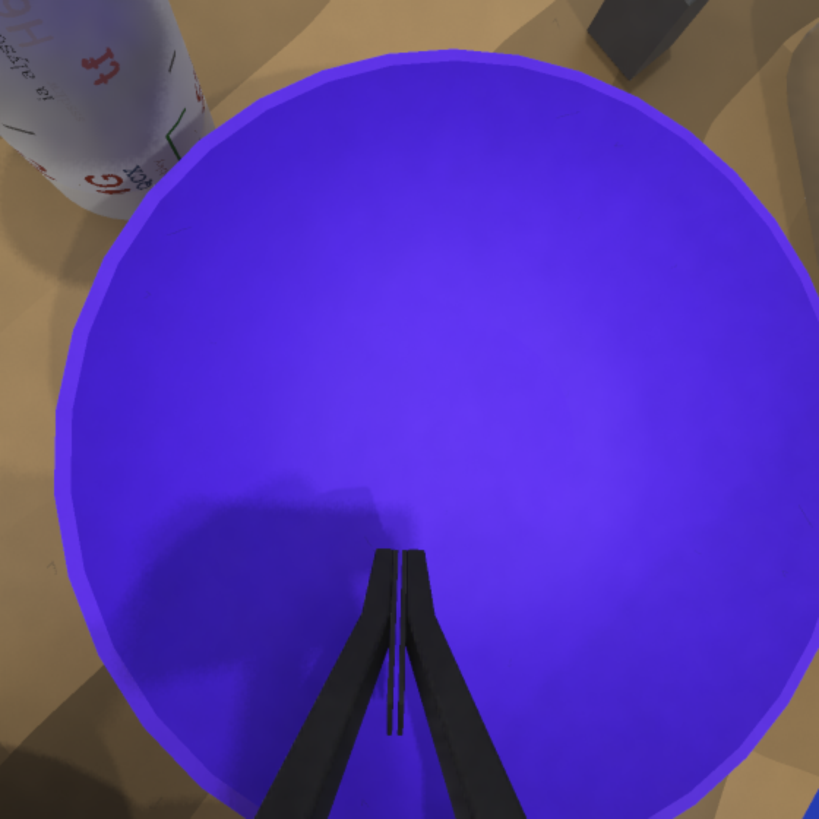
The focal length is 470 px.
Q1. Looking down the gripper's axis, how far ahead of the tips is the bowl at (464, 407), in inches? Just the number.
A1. 1.8

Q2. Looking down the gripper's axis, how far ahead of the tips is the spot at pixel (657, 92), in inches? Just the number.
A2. 5.2

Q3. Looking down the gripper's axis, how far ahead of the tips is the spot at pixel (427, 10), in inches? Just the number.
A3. 5.2

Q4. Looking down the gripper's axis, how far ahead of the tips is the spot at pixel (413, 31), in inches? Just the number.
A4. 5.0

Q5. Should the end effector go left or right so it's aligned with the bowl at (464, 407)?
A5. right

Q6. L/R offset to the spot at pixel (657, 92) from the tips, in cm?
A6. right 9.6

